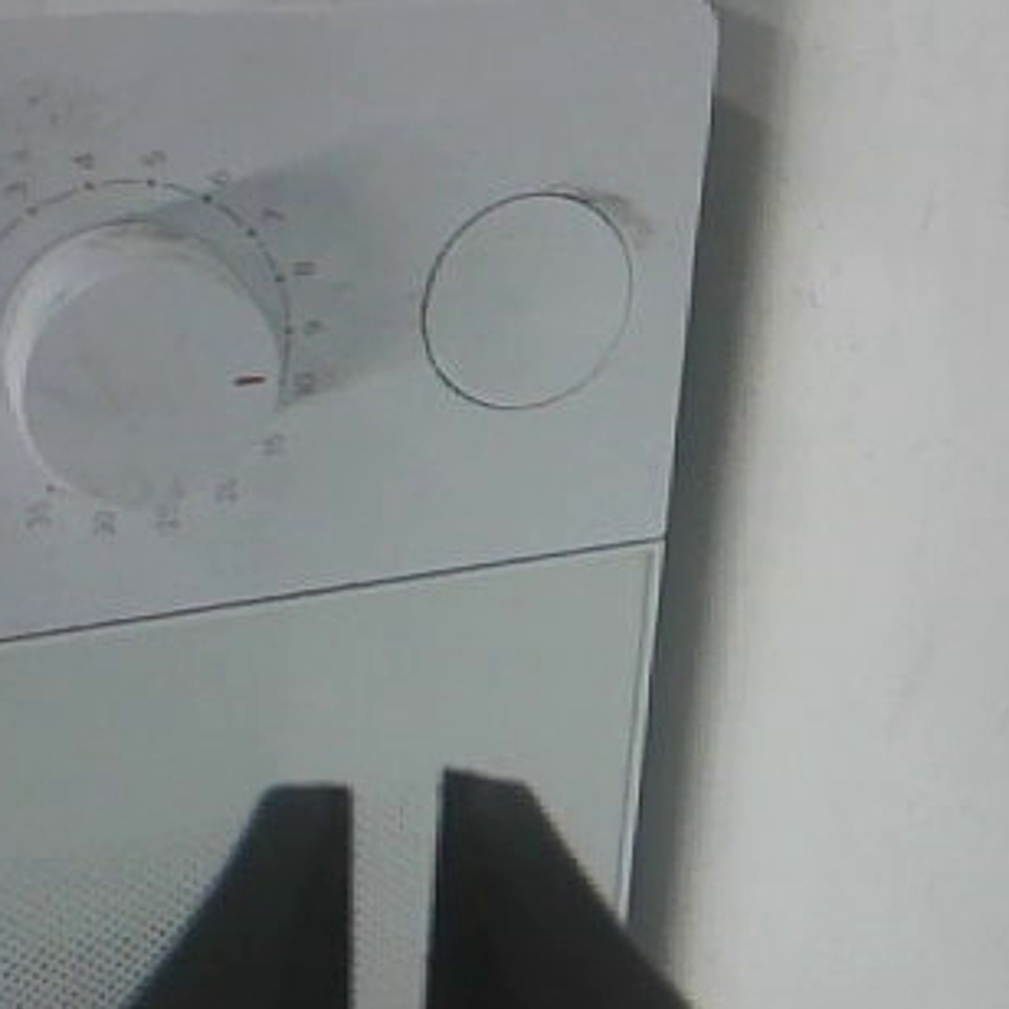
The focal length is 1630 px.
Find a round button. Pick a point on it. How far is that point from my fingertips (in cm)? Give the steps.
Where the fingertips would meet: at (387, 905), depth ≈ 12.0 cm
Round button: at (532, 280), depth ≈ 25.3 cm
Ahead = object depth - fingertip depth = 25.3 - 12.0 = 13.3 cm
Right of the fingertips ≈ 2.3 cm
Down from the fingertips ≈ -6.2 cm
Straight-line distance = √(ahead² + right² + down²) = √(13.3² + 2.3² + (-6.2)²) = 14.9 cm
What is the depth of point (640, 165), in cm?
25.2
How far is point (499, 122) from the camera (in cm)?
24.1
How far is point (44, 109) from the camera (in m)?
0.219
